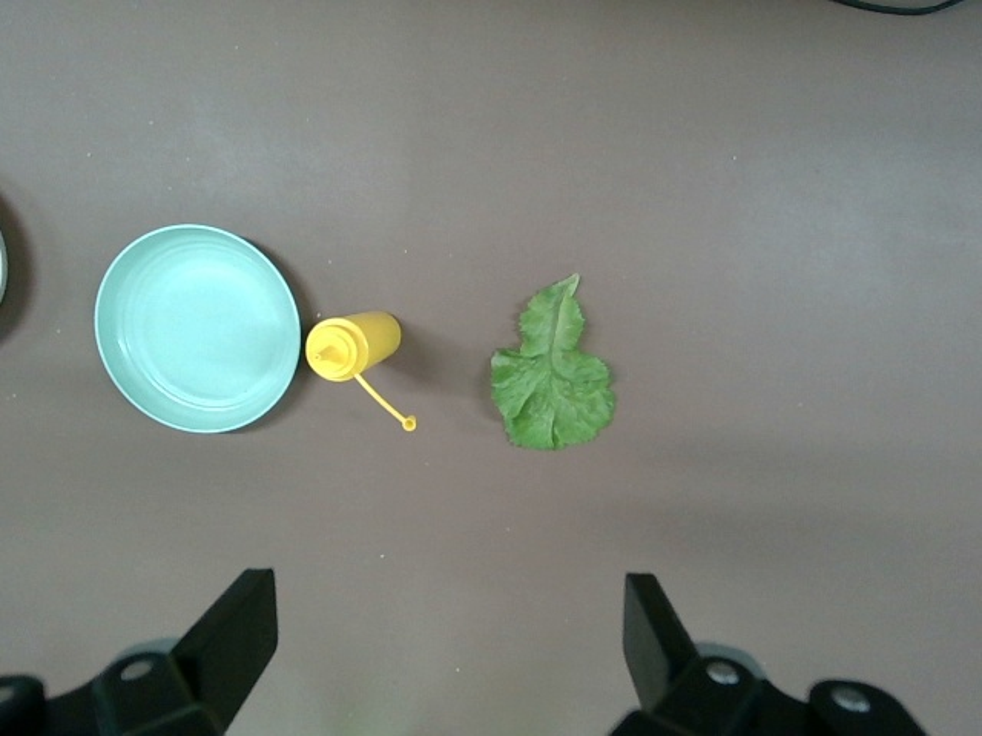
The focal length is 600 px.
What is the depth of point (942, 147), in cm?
53.7
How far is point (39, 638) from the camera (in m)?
0.646
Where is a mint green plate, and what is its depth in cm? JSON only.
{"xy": [195, 310], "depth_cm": 57.5}
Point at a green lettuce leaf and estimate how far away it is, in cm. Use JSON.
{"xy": [554, 397], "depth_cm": 57.6}
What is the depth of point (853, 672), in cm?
62.2
